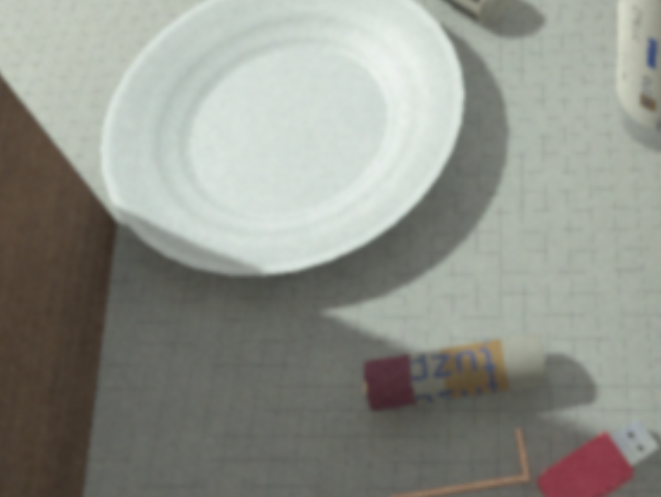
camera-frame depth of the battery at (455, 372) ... 36.0 cm
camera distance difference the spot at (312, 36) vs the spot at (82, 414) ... 7.0 cm
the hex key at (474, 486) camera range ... 35.6 cm
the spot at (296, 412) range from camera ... 38.7 cm
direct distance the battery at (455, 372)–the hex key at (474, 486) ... 3.9 cm
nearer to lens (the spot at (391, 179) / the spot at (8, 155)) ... the spot at (8, 155)
